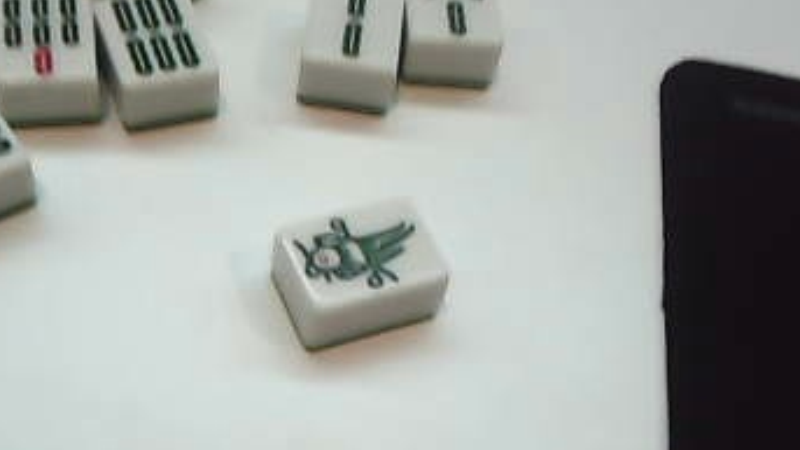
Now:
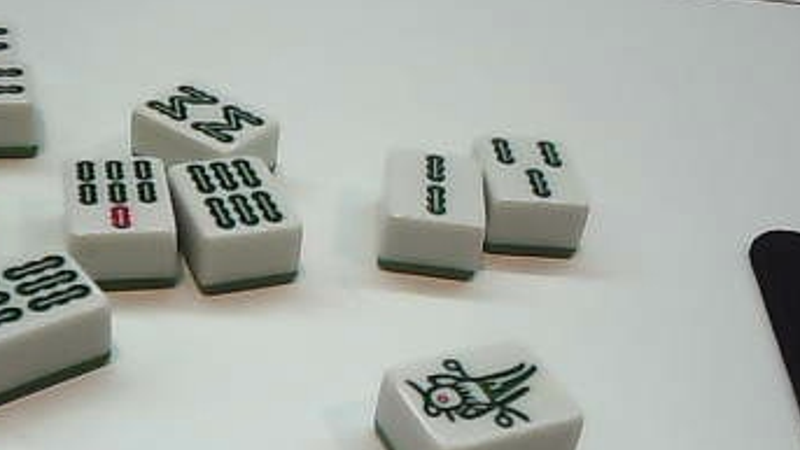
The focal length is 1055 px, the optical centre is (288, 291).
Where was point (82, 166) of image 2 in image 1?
[9, 3]
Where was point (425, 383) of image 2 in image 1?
[310, 244]
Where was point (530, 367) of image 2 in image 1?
[409, 226]
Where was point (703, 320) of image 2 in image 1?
[597, 159]
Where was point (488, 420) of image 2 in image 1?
[361, 281]
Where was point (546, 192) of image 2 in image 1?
[462, 28]
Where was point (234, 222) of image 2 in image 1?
[152, 68]
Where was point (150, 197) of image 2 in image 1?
[73, 39]
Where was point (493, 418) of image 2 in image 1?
[366, 279]
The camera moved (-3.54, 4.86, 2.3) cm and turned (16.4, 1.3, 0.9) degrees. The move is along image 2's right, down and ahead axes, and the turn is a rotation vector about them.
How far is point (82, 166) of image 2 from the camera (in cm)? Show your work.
Match in image 1: (9, 3)
Lens distortion: small
Without the rotation = (9, 3) rotated by (-16.4, -1.3, -0.9) degrees = (-9, 315)
Parallax in y = 315 - 166 = 149 px
Pixels from centre = 315 - 291 = 24 px
Depth = (focal length * move down - pixels from centre * move ahead) / parallax = (1055 * 4.86 - 24 * 2.3) / 149 = (5127.3 - 55.2) / 149 = 5072.1 / 149 = 34.0 cm
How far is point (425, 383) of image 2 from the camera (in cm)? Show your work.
Match in image 1: (310, 244)
Lens distortion: small
Without the rotation = (310, 244) rotated by (-16.4, -1.3, -0.9) degrees = (288, 551)
Parallax in y = 551 - 383 = 168 px
Pixels from centre = 551 - 291 = 260 px
Depth = (focal length * move down - pixels from centre * move ahead) / parallax = (1055 * 4.86 - 260 * 2.3) / 168 = (5127.3 - 598) / 168 = 4529.3 / 168 = 27.0 cm
